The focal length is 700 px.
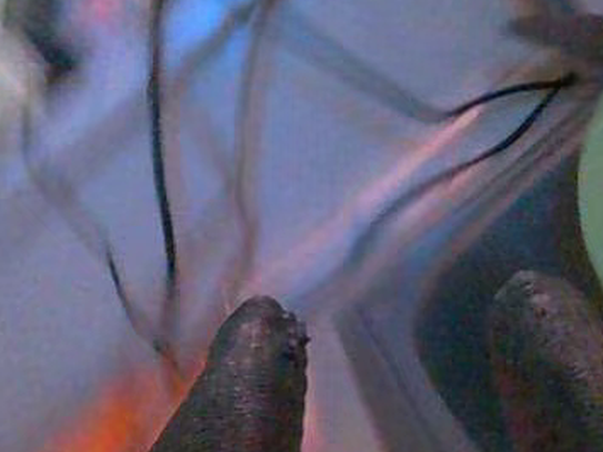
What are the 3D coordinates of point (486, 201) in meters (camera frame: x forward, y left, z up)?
(0.490, -0.133, 0.017)

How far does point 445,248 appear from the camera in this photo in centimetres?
47.4

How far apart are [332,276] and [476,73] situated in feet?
0.631

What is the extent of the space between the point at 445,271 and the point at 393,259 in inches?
3.36

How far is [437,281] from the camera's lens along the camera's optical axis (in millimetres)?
444

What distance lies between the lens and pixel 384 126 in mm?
536

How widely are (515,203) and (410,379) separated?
158mm

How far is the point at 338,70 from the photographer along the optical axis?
521mm

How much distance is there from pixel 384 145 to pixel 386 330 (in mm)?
165

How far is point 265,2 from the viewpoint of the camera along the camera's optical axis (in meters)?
0.495

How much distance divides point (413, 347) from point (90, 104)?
0.276 m

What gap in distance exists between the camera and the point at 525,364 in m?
0.083

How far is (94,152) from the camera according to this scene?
496mm

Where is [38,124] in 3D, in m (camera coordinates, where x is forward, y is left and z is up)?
(0.493, 0.181, 0.068)

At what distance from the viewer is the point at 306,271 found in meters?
0.548

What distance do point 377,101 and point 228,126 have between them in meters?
0.114

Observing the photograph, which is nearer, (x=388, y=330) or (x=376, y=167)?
(x=388, y=330)

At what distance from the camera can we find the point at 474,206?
49.7cm

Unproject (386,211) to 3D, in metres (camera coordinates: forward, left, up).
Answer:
(0.545, -0.067, 0.010)
